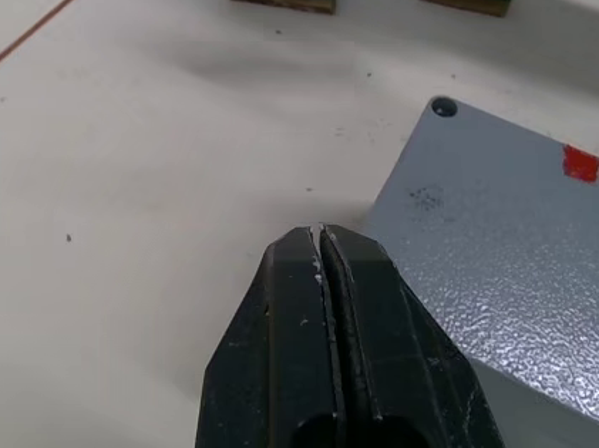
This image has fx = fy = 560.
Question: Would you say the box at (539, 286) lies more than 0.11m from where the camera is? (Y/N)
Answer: Y

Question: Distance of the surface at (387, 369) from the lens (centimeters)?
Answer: around 6.3cm

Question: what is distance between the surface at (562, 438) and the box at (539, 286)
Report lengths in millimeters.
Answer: around 34mm

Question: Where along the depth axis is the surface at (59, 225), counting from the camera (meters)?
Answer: around 0.191m

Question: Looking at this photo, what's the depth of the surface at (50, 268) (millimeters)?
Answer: around 183mm

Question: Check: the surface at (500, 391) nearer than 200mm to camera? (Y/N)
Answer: Y

